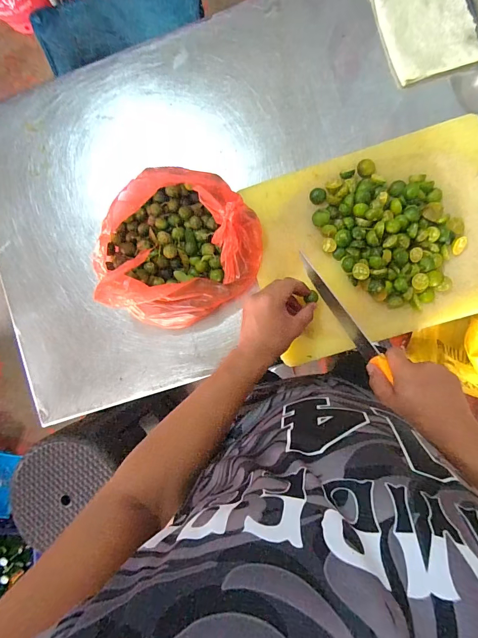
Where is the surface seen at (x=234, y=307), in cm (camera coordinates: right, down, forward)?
(-0.7, -2.0, 59.4)

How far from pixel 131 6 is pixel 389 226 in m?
1.059

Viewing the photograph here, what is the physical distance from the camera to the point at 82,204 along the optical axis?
24.44 inches

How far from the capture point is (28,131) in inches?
24.23

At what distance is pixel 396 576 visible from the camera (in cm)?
17.8

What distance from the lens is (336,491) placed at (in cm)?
23.0

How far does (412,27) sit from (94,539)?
0.814m

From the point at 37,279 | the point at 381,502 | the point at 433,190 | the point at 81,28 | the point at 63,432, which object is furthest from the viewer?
the point at 81,28

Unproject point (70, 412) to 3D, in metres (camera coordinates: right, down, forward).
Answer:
(-0.303, 0.168, 0.621)

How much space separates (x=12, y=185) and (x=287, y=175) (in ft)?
1.601

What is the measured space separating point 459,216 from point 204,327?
1.456 feet

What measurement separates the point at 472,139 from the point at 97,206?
61.8 cm

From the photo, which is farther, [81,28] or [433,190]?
[81,28]

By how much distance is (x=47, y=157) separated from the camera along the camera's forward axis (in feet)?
2.026

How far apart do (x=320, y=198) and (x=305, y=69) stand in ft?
0.746

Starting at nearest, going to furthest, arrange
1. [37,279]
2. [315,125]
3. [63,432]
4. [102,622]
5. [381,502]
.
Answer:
1. [102,622]
2. [381,502]
3. [315,125]
4. [37,279]
5. [63,432]

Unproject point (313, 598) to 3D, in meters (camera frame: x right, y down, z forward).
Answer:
(0.033, 0.126, 0.155)

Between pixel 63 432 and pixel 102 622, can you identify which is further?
pixel 63 432

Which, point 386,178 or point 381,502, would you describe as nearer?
point 381,502

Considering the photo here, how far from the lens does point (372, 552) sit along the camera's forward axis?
190 mm

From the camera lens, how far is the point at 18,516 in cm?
85.4

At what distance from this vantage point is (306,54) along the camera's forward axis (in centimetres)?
57.8

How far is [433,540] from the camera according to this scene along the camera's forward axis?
19.0cm
